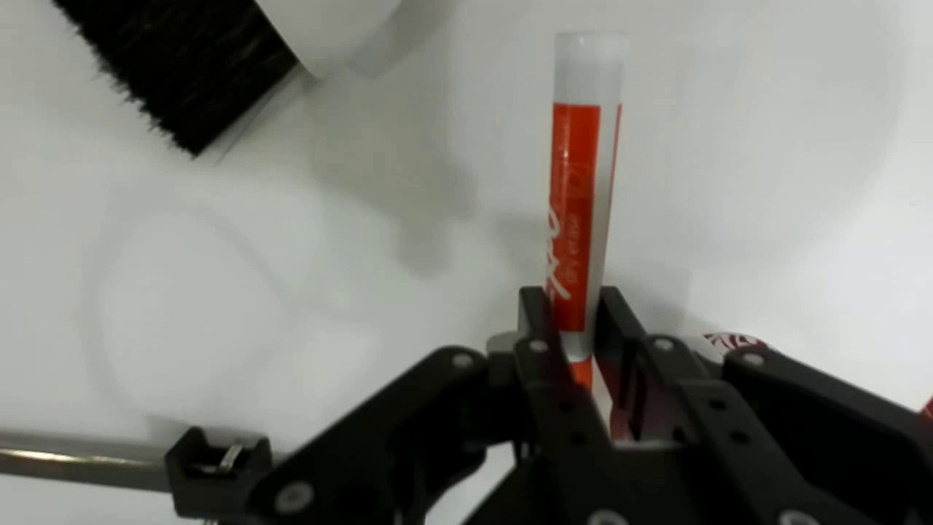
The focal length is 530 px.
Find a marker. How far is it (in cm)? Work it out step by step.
Position in the image: (579, 197)
Edges: (548, 208), (610, 212)
Size in pixels = √((610 − 548)² + (212 − 208)²) = 62 px
Real size ≈ 1.7 cm
Distance from the camera = focal length × real size ÷ size in pixels = 530 × 1.7 ÷ 62 = 14.5 cm
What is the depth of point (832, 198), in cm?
21.2
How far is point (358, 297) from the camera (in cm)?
23.3
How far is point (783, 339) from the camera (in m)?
0.238
